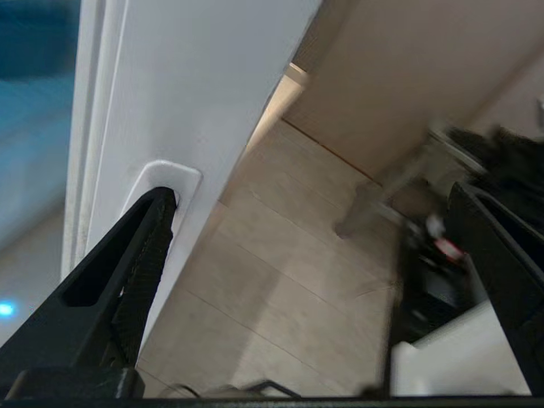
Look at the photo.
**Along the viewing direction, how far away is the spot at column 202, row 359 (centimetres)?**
about 133.0 centimetres

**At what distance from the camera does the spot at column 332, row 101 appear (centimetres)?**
about 207.3 centimetres

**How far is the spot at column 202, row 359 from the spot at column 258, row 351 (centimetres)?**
about 24.3 centimetres

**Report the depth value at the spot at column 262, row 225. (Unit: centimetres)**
about 188.4 centimetres

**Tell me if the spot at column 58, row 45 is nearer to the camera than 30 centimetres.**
no

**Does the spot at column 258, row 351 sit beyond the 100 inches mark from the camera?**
no

